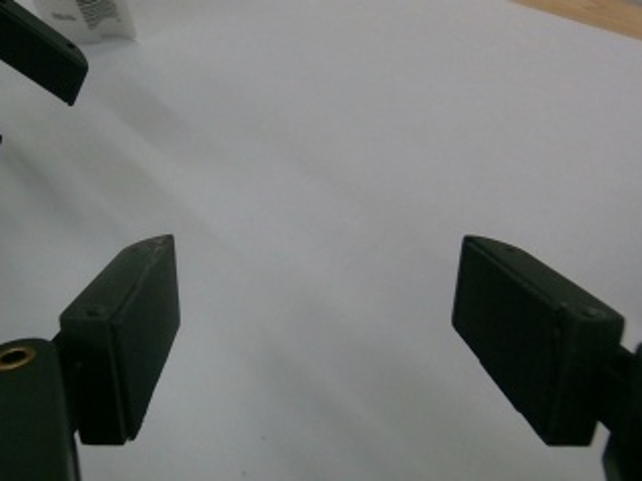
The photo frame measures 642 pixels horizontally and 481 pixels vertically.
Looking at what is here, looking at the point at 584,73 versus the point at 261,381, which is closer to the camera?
the point at 261,381

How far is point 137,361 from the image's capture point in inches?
2.85

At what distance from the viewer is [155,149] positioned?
0.24 m

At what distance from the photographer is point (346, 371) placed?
0.17 metres

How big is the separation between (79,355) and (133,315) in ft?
0.03

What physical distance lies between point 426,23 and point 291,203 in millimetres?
199

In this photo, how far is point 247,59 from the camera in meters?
0.30

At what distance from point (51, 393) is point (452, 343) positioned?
155 millimetres

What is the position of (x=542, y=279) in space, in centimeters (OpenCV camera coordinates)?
(4.0, 0.7, 8.4)

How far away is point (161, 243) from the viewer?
93 millimetres

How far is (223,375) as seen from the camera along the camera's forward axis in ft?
0.56

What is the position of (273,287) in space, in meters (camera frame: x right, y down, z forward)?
(-0.021, 0.021, 0.193)

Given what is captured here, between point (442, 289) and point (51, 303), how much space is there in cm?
17.4

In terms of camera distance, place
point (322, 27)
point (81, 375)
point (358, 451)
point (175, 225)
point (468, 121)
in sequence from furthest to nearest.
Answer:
point (322, 27) > point (468, 121) > point (175, 225) > point (358, 451) > point (81, 375)

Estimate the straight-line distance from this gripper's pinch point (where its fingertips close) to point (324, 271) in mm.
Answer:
86

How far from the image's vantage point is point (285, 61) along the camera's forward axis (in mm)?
298

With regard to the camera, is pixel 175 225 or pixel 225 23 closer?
pixel 175 225

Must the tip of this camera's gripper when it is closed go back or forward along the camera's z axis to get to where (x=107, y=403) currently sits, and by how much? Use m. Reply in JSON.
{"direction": "back", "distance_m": 0.046}

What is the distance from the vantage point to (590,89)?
0.913 ft

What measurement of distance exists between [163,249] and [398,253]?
13.4 cm

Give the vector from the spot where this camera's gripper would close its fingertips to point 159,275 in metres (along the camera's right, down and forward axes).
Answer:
(-0.031, 0.001, -0.027)

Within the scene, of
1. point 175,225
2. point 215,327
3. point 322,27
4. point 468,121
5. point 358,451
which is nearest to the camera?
point 358,451

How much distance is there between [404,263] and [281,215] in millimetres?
64

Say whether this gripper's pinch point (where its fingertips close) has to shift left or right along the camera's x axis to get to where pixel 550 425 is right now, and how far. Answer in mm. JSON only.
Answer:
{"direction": "right", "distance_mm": 40}

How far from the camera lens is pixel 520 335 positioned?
8.4cm

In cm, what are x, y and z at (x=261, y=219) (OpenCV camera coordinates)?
(-3.0, -1.0, 21.6)

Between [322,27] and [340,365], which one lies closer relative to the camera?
[340,365]
